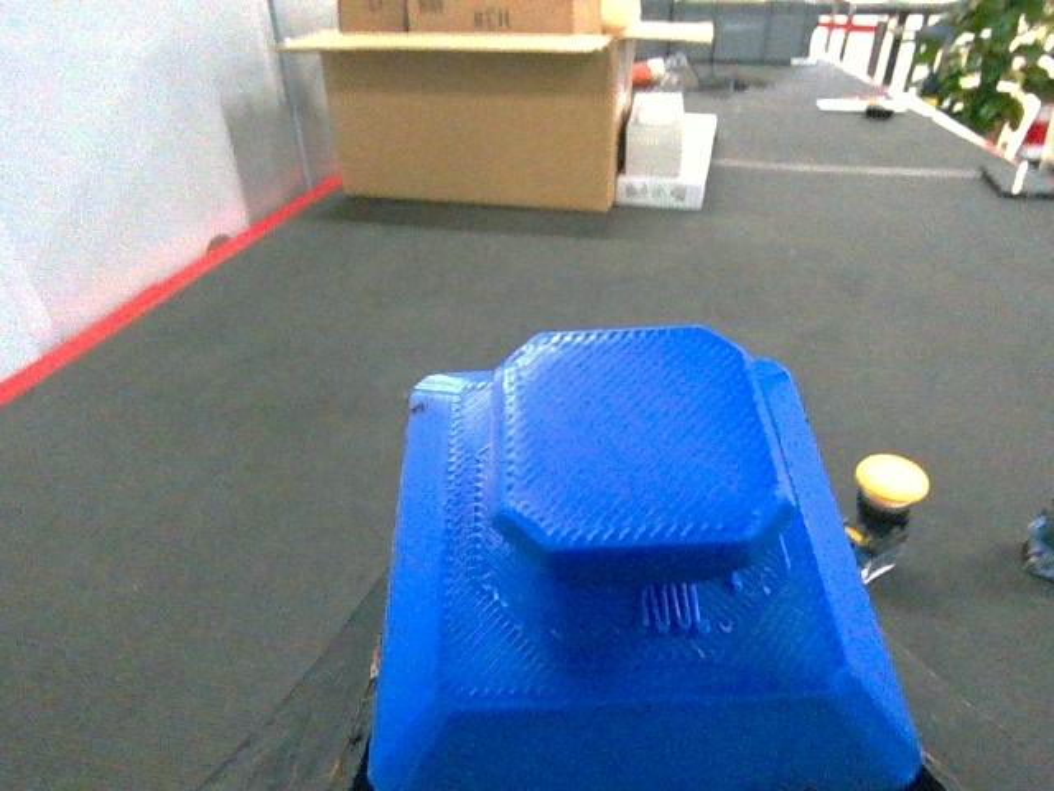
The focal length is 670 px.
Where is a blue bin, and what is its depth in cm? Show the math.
Position in the image: (628, 597)
Edge pixels: (394, 559), (852, 559)
Span in the image = 852 − 394 = 458 px
Physical span ≈ 4.6 cm
Depth = focal length × physical span / span in the image = 670 × 4.6 / 458 = 6.7 cm
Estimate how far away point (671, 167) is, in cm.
106.3
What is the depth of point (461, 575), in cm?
6.5
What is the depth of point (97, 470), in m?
0.544
